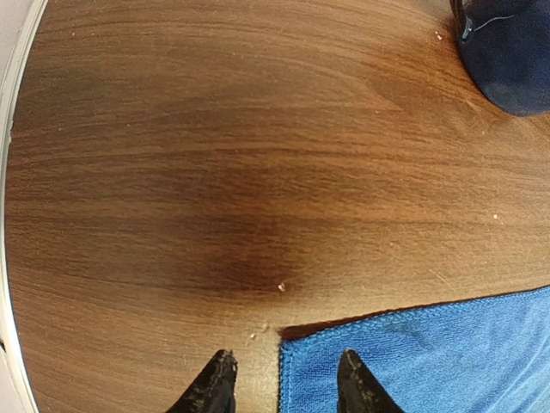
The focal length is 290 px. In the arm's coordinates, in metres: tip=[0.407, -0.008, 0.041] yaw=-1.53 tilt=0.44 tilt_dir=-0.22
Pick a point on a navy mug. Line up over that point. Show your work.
Navy mug: at (503, 38)
Spot straight below the gripper: (276, 330)
Offset right in the image ≈ 0.104 m
Offset up in the image ≈ 0.139 m
Image right, in the arm's axes = (cos(yaw), sin(yaw)) = (cos(-1.53), sin(-1.53)) = (0.041, -0.999)
Image up, in the arm's axes = (-sin(yaw), cos(yaw)) = (0.999, 0.041)
Move = offset right × image right + offset up × image up = 0.104 × (0.041, -0.999) + 0.139 × (0.999, 0.041) = (0.143, -0.098) m
New position = tip + move = (0.407, -0.008) + (0.143, -0.098) = (0.550, -0.106) m
Distance to move = √(0.143² + (-0.098)²) = 0.173 m
Lined up to begin with (within 0.02 m)? 0.173 ≥ 0.02, so no
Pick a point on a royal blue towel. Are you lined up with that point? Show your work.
Royal blue towel: at (474, 356)
Spot straight below the gripper: (276, 330)
Offset right in the image ≈ 0.127 m
Offset up in the image ≈ -0.036 m
Image right, in the arm's axes = (cos(yaw), sin(yaw)) = (cos(-1.53), sin(-1.53)) = (0.041, -0.999)
Image up, in the arm's axes = (-sin(yaw), cos(yaw)) = (0.999, 0.041)
Move = offset right × image right + offset up × image up = 0.127 × (0.041, -0.999) + (-0.036) × (0.999, 0.041) = (-0.031, -0.128) m
New position = tip + move = (0.407, -0.008) + (-0.031, -0.128) = (0.376, -0.136) m
Distance to move = √((-0.031)² + (-0.128)²) = 0.132 m
Lined up (within 0.02 m)? 0.132 ≥ 0.02, so no
